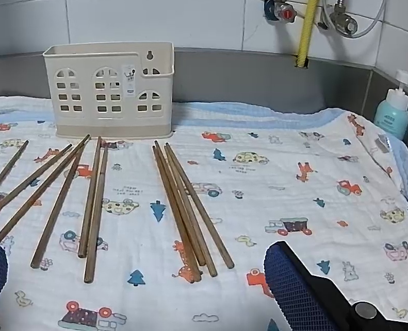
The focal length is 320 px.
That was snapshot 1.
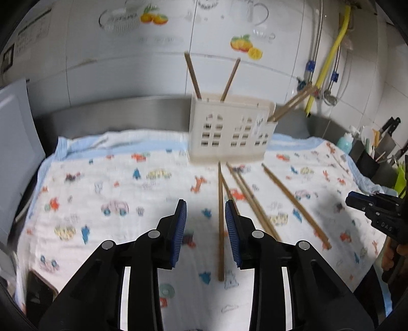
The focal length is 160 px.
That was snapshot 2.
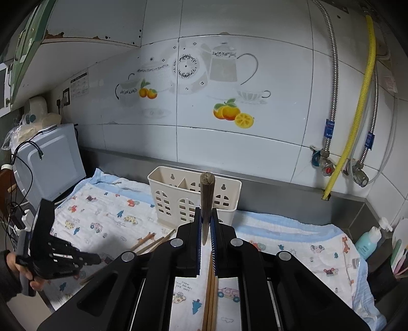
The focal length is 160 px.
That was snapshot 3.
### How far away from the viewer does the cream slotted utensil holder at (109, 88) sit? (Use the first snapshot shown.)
443 millimetres

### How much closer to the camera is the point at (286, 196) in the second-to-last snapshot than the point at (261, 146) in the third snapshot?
74 millimetres

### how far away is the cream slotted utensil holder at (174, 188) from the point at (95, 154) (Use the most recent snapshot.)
465 millimetres

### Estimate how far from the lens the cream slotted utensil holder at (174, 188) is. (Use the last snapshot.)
305 millimetres

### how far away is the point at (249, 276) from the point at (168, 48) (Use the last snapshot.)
464 millimetres

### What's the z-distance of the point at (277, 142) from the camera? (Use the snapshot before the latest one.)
477 millimetres

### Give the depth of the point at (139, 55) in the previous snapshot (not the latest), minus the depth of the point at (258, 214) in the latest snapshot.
-144 millimetres

